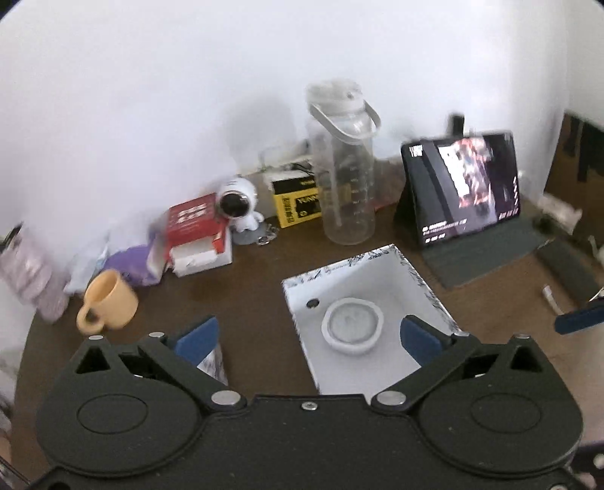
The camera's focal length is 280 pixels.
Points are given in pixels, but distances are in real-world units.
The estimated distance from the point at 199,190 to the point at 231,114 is 15.2 cm.
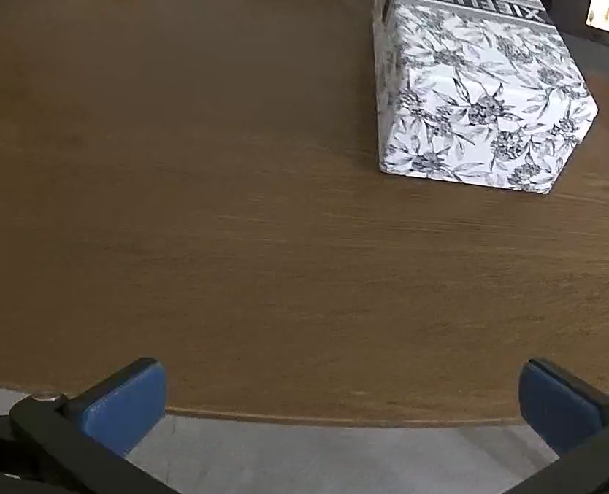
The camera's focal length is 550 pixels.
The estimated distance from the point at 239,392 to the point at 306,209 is 14.6 cm.
